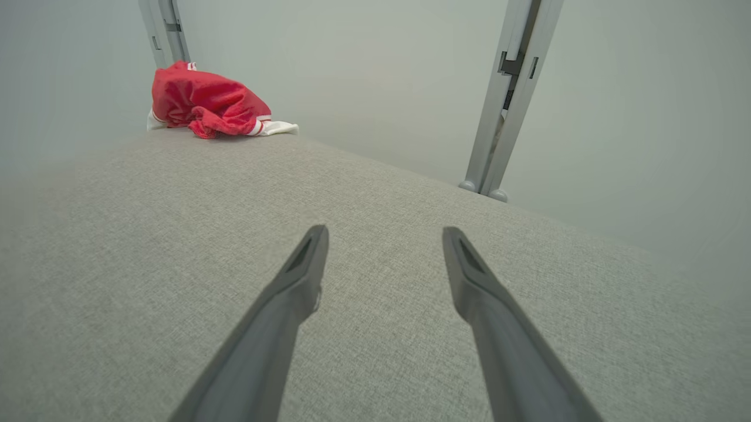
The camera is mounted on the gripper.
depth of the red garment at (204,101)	45.5cm
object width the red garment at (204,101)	9.9cm
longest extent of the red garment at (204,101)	17.2cm
